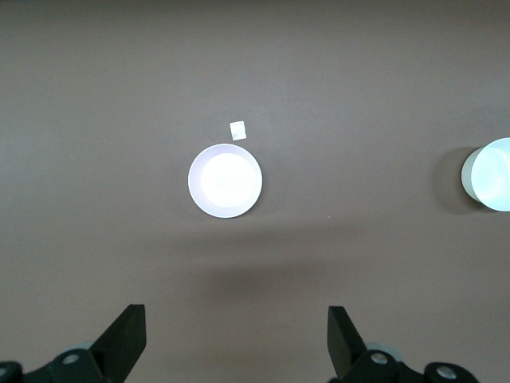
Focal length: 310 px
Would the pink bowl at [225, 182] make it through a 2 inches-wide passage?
no

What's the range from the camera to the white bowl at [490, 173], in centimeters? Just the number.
52.7

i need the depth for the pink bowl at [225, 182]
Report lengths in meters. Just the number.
0.543

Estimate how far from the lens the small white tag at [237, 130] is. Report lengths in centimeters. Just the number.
53.6

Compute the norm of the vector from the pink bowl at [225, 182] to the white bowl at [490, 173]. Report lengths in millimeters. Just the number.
457

